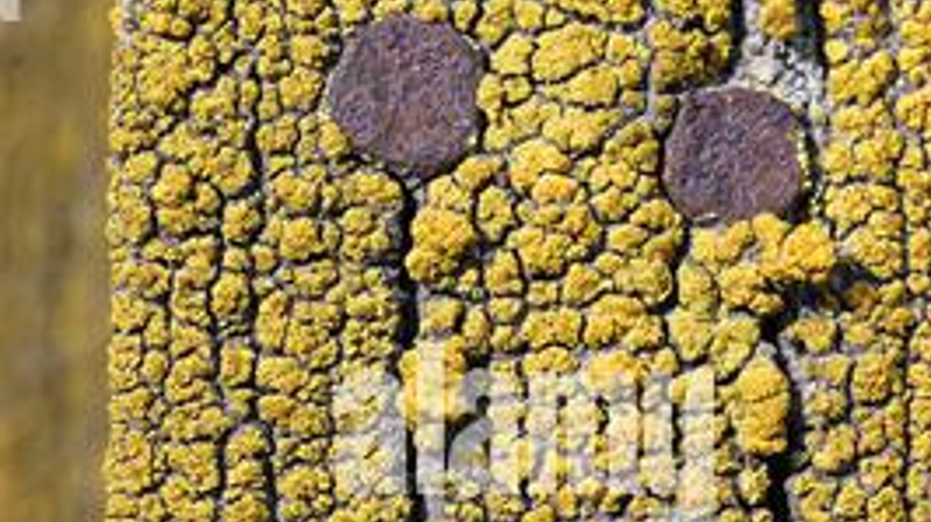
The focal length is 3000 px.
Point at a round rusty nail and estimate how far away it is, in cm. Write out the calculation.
Position in the image: (407, 92)
Endpoints: (379, 22), (435, 173)
Size in pixels = sqrt((435 - 379)^2 + (173 - 22)^2) = 161 px
Real size: about 1.0 cm
Distance from the camera = focal length * real size / size in pixels = 3000 * 1.0 / 161 = 18.6 cm
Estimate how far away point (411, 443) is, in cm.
18.7
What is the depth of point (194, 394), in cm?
18.9
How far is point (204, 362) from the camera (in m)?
0.189
